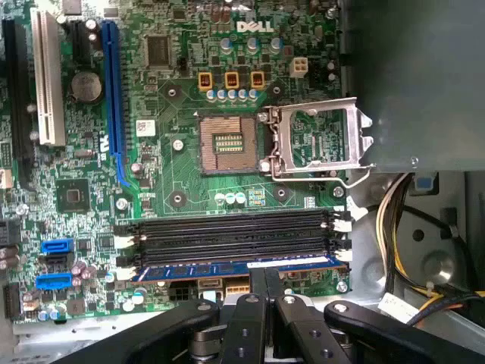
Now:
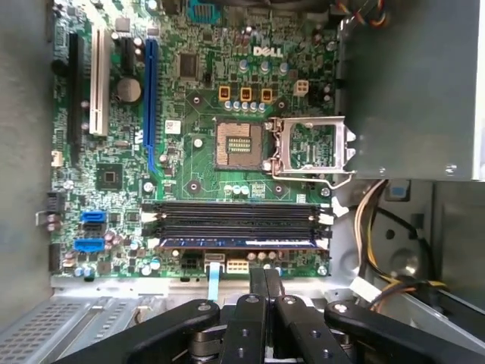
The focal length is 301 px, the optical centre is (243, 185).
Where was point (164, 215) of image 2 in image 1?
[143, 237]
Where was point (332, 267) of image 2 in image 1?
[352, 280]
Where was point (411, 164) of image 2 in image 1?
[462, 151]
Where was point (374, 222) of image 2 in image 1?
[399, 223]
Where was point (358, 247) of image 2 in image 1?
[382, 254]
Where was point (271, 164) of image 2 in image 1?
[270, 163]
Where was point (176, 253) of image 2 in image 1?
[161, 283]
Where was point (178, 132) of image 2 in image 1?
[153, 133]
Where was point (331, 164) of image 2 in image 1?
[343, 158]
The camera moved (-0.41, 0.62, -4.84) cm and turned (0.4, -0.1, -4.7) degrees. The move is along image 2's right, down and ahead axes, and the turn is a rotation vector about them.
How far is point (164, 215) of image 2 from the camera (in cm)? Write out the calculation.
Same point in image 1: (143, 237)
Lens distortion: small
With the camera's turn undone = (143, 237) rotated by (-0.4, 0.1, 4.7) degrees = (139, 231)
Disparity in x = 139 − 164 = -25 px
Pixels from centre = 139 − 243 = -104 px
Depth = (focal length × move right − pixels from centre × move ahead) / disparity = (301 × (-0.41) − (-104) × (-4.84)) / (-25) = (-123.41 − 503.36) / (-25) = -626.77 / (-25) = 25.1 cm
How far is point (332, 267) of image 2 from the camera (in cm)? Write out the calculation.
Same point in image 1: (352, 280)
Lens distortion: small
With the camera's turn undone = (352, 280) rotated by (-0.4, 0.1, 4.7) degrees = (345, 291)
Disparity in y = 291 − 267 = 24 px
Pixels from centre = 291 − 185 = 106 px
Depth = (focal length × move down − pixels from centre × move ahead) / disparity = (301 × 0.62 − 106 × (-4.84)) / 24 = (186.62 − (-513.04)) / 24 = 699.66 / 24 = 29.2 cm
